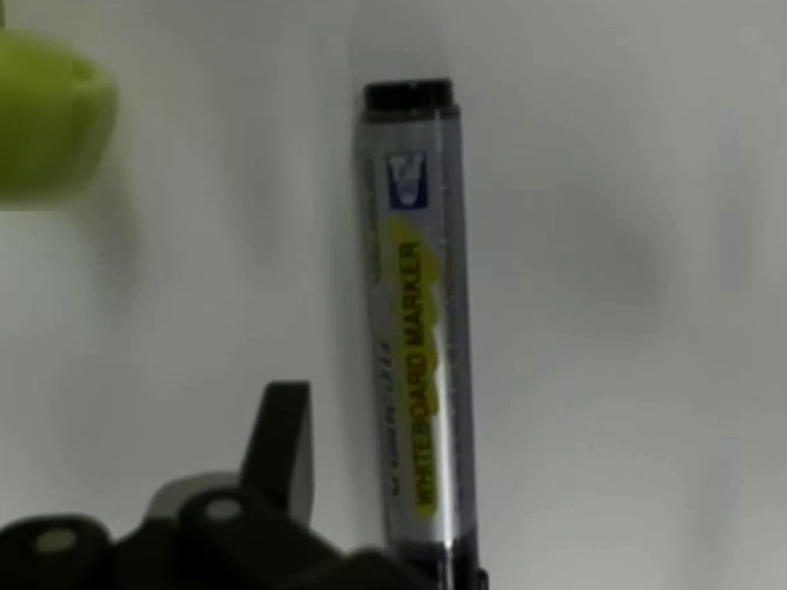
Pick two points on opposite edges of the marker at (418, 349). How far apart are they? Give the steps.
True size ≈ 1.8 cm
Edge pixels: (373, 352), (468, 347)
Apparent size = √((468 − 373)² + (352 − 347)²) = 95 px
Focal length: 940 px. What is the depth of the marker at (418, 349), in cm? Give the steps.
Distance = focal length × true size ÷ apparent size = 940 × 1.8 ÷ 95 = 17.8 cm
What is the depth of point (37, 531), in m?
0.107
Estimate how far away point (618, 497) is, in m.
0.203
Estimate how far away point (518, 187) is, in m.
0.187
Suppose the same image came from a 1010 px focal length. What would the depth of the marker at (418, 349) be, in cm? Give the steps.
Distance = focal length × true size ÷ apparent size = 1010 × 1.8 ÷ 95 = 19.1 cm
